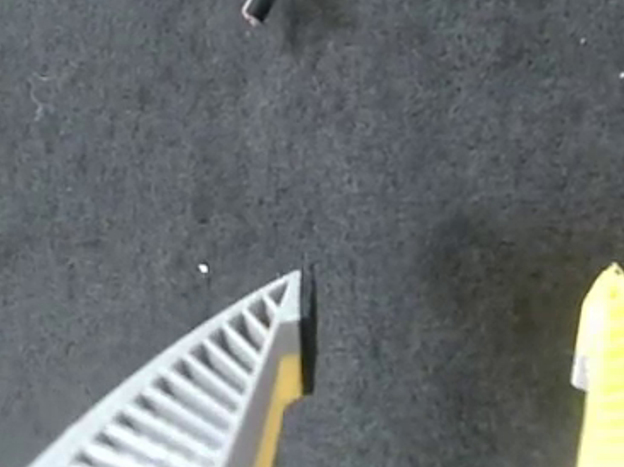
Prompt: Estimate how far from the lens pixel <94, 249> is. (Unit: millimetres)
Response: It's roughly 183 mm from the lens.

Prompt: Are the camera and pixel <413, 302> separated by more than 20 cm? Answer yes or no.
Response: no

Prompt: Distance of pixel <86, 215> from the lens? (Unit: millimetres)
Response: 185 mm or so.

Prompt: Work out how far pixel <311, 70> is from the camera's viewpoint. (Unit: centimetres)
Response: I'd estimate 16.1 cm.

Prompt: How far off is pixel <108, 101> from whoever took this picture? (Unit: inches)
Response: Looks like 7.3 in.

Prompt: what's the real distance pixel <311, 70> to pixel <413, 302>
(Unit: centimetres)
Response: My estimate is 5.3 cm.

